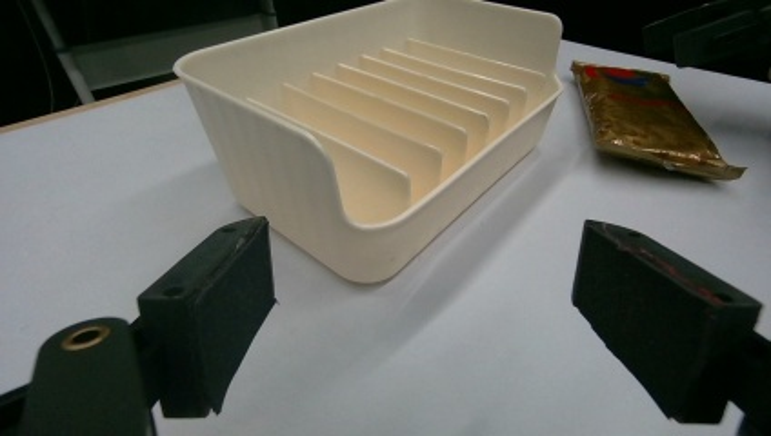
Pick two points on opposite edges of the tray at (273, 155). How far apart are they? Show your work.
Physical span ≈ 22.9 cm
Edge pixels: (230, 181), (559, 95)
Span in pixels = √((559 − 230)² + (181 − 95)²) = 340 px
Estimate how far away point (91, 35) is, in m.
1.355
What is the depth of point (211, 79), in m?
0.231
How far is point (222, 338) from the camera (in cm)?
7.4
